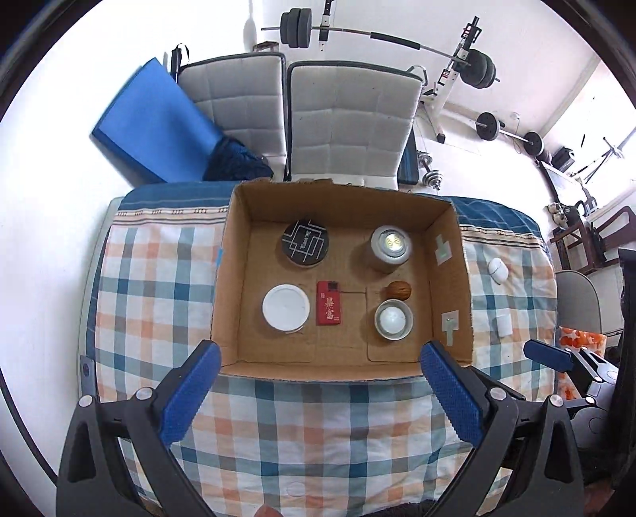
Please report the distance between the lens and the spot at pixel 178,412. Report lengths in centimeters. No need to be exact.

Roughly 7 cm.

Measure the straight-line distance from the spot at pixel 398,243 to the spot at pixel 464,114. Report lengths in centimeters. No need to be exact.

Roughly 249 cm.

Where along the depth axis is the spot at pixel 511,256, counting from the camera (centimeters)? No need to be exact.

Roughly 43 cm.

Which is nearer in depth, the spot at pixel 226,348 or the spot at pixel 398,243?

The spot at pixel 226,348.

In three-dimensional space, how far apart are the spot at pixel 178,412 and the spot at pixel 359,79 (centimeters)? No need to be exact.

Roughly 76 cm.

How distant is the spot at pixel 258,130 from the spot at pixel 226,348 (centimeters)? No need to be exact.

Roughly 77 cm.

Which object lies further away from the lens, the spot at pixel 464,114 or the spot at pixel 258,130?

The spot at pixel 464,114.

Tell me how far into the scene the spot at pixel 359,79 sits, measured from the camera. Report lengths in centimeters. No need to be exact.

Roughly 53 cm.

